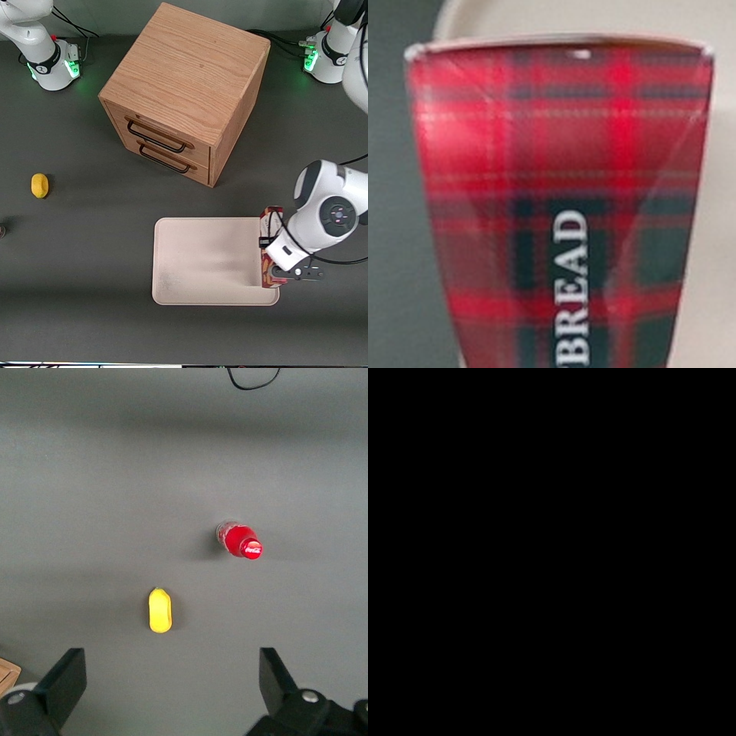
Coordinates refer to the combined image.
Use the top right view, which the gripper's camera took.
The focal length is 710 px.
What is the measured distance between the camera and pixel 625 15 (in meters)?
0.252

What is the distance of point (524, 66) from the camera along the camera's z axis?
0.307 feet

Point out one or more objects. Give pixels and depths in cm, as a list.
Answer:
- tartan box [566, 278]: 9.4 cm

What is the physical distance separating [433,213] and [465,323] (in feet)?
0.053

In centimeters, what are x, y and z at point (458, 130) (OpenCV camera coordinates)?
(-1.2, -0.7, 9.6)

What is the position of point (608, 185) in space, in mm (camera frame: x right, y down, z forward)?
(8, 0, 94)

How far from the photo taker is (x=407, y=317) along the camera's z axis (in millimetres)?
252

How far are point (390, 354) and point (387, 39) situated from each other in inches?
4.25

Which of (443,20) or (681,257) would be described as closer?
(681,257)

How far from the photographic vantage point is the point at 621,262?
9.5 centimetres

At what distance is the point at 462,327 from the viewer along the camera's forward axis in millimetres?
101

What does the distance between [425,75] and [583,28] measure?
161mm

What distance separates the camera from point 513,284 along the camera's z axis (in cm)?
9.5

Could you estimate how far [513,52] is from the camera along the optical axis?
94 millimetres

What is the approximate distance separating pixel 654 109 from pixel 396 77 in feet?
0.571

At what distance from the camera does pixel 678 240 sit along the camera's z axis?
98 mm
